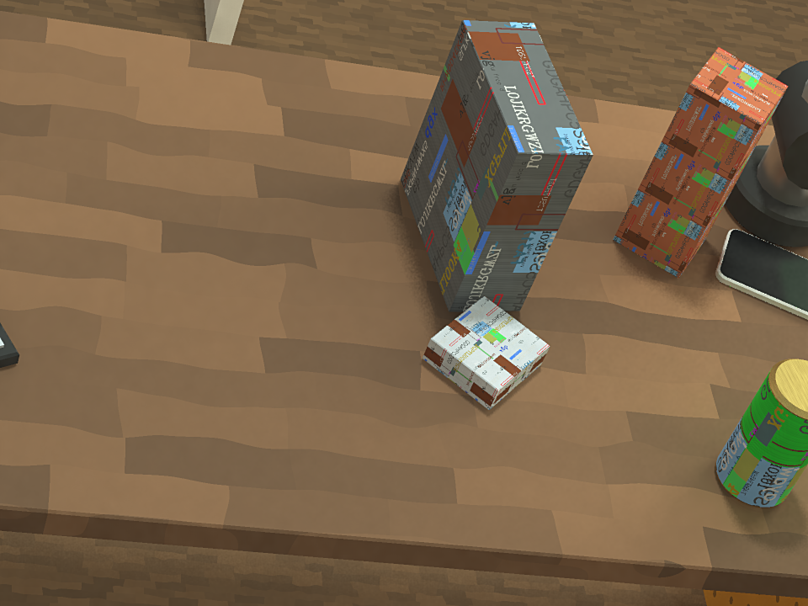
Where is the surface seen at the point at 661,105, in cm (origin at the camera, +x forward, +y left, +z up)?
(340.9, -40.4, 31.0)

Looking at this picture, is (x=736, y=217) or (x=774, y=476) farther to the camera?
(x=736, y=217)

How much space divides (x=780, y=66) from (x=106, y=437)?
2.144 m

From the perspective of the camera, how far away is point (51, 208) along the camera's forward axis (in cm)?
181.7

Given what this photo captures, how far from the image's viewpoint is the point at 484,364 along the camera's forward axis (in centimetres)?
179.7

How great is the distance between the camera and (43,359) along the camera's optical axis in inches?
66.98

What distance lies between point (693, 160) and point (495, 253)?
21.0cm

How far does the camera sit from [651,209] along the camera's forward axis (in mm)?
1950

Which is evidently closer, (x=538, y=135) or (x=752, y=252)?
(x=538, y=135)

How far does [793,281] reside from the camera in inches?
79.11

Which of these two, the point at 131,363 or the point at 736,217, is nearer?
the point at 131,363

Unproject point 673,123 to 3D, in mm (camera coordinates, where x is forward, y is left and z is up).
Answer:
(1886, -235, 156)

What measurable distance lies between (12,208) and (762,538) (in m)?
0.679

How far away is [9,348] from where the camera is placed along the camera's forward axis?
5.514 feet

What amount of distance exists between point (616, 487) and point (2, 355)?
0.509 metres

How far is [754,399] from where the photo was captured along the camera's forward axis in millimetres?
1768

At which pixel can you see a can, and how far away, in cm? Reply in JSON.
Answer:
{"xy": [769, 439], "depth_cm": 175.3}

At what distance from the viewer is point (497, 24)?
184.1 centimetres
